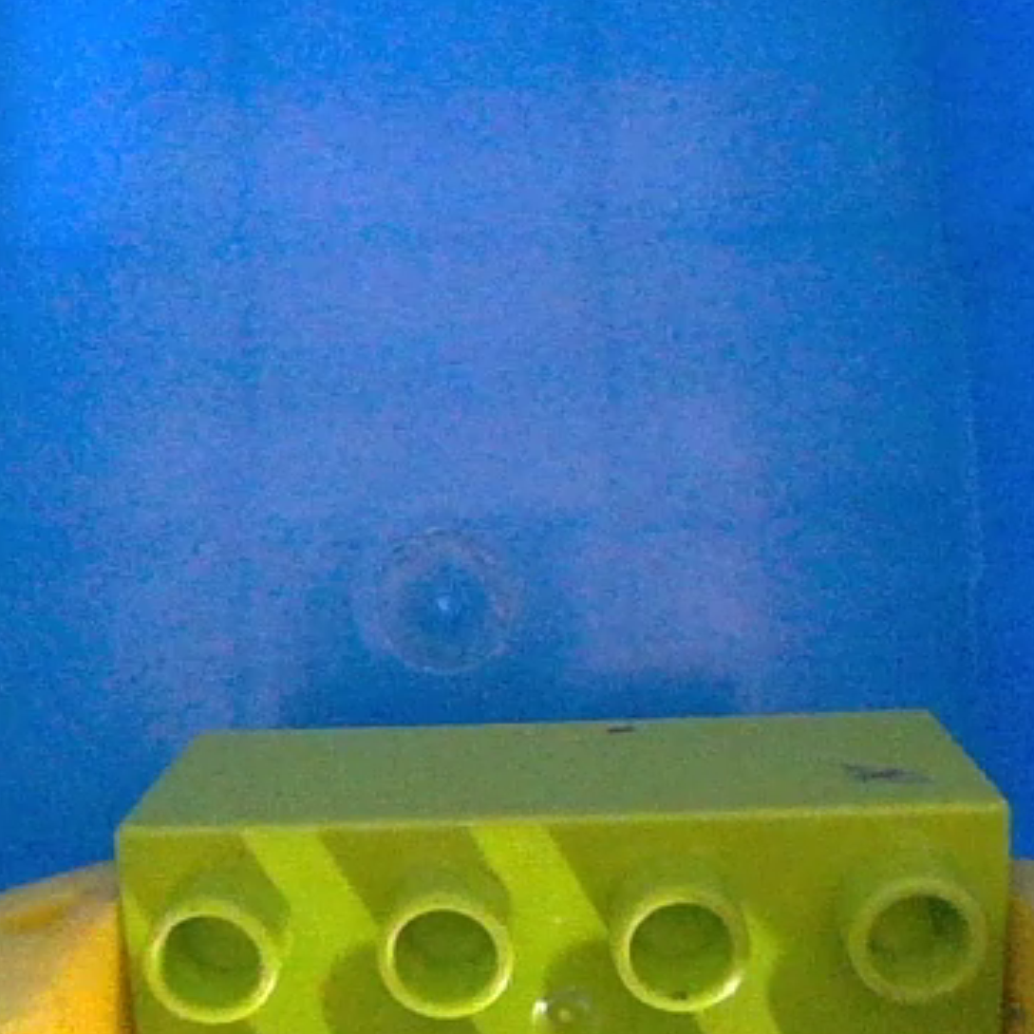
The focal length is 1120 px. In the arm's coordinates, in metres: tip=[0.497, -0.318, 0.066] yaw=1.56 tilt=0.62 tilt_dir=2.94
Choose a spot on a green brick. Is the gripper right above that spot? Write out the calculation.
Green brick: pixel (562, 938)
Going straight down, the gripper lands at: (568, 922)
Offset right in the image ≈ -0.002 m
Offset up in the image ≈ 0.001 m
Image right, in the arm's axes = (cos(yaw), sin(yaw)) = (cos(1.56), sin(1.56)) = (0.011, 1.000)
Image up, in the arm's axes = (-sin(yaw), cos(yaw)) = (-1.000, 0.011)
Move = offset right × image right + offset up × image up = -0.002 × (0.011, 1.000) + 0.001 × (-1.000, 0.011) = (-0.001, -0.002) m
Target = tip + move = (0.497, -0.318) + (-0.001, -0.002) = (0.496, -0.320) m
Length of the move = √((-0.001)² + (-0.002)²) = 0.002 m
Lined up (within 0.02 m)? 0.002 < 0.02, so yes
